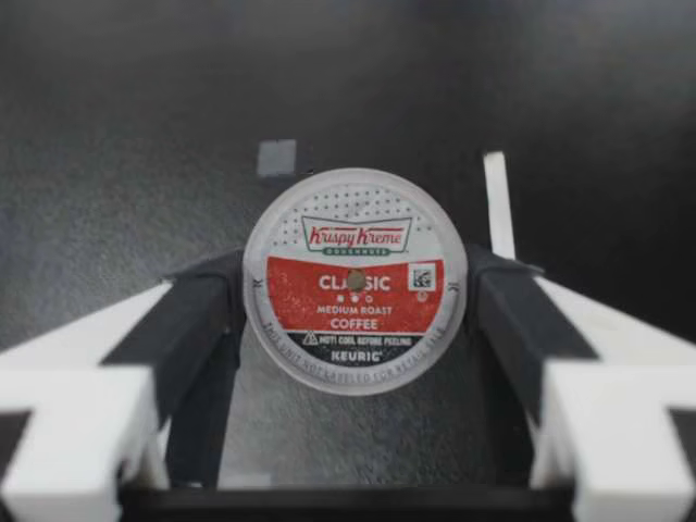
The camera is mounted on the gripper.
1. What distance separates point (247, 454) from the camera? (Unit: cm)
27.2 cm.
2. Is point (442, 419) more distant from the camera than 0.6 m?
No.
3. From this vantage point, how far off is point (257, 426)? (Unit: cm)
27.7 cm.
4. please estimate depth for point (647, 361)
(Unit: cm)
7.0 cm.
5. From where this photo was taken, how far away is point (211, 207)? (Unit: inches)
13.3 in.
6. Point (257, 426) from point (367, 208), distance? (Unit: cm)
18.0 cm.
